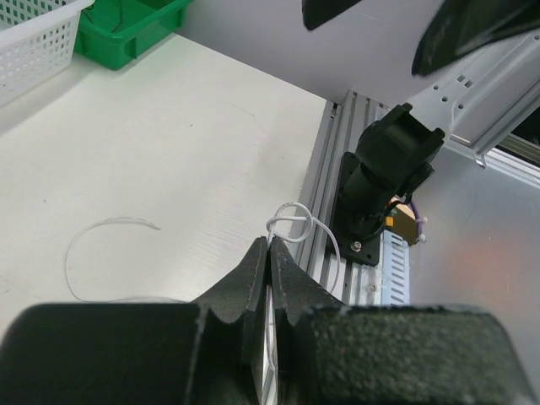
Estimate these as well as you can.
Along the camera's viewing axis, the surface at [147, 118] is 45.7cm out.
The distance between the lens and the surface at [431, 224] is 50.7cm.
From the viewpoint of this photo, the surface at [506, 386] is 2.9cm away.
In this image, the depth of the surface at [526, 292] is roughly 48.0cm.
